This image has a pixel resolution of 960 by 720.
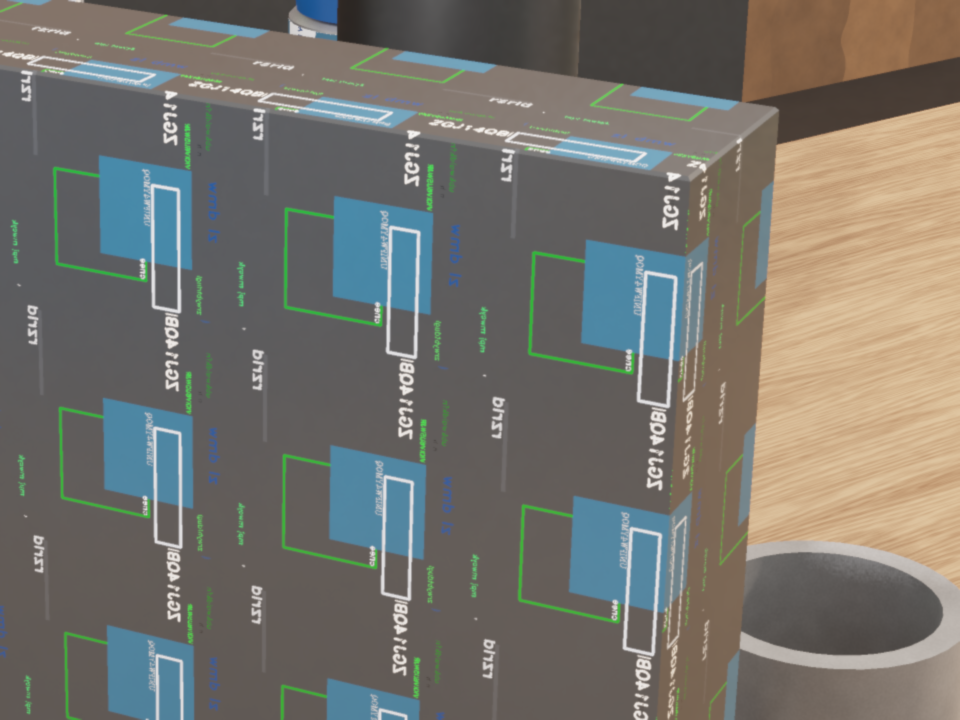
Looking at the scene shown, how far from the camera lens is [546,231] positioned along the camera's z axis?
1.992 feet

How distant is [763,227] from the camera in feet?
2.114

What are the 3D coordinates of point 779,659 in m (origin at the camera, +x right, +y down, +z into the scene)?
(0.094, 0.094, 0.908)

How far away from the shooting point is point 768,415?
48.01 inches

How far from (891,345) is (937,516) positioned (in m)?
0.184

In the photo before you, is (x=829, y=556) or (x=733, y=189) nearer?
(x=733, y=189)

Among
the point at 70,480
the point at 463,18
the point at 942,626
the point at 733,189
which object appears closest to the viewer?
the point at 733,189

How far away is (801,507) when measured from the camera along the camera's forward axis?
44.61 inches

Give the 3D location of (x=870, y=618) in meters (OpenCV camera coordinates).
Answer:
(0.133, 0.088, 0.985)

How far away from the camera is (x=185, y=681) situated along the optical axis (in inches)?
27.00

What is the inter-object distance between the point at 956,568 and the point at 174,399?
1.635ft

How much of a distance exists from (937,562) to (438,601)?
18.82 inches

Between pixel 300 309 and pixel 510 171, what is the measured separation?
0.207 feet

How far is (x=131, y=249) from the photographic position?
2.137 feet

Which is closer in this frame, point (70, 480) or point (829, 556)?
point (70, 480)

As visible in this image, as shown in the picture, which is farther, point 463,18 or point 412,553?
point 463,18

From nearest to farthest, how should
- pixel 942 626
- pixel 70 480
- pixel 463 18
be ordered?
1. pixel 70 480
2. pixel 942 626
3. pixel 463 18

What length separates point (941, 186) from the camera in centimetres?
152.0

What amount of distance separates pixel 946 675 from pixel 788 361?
370 millimetres

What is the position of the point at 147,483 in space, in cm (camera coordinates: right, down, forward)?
(-7.7, 2.9, 67.1)

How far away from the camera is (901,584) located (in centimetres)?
97.3

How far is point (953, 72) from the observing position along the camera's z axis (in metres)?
4.929

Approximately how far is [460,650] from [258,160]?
0.392 ft
